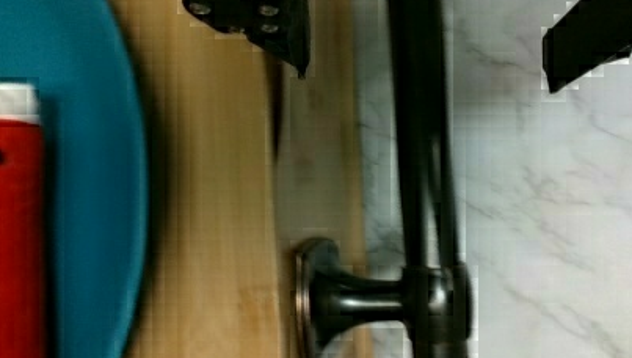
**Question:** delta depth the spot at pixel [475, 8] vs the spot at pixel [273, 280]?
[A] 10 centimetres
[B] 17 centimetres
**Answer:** A

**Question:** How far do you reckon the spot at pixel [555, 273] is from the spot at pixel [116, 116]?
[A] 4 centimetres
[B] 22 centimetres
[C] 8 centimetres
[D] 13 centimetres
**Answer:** B

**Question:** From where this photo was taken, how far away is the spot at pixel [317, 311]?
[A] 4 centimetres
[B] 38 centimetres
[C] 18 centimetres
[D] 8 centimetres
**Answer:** C

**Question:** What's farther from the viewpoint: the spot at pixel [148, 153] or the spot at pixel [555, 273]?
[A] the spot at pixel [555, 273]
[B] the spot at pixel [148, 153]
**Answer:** A

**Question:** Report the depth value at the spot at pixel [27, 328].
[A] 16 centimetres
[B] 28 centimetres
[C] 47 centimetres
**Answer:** A

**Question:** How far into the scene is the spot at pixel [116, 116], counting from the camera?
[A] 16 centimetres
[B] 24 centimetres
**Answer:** A

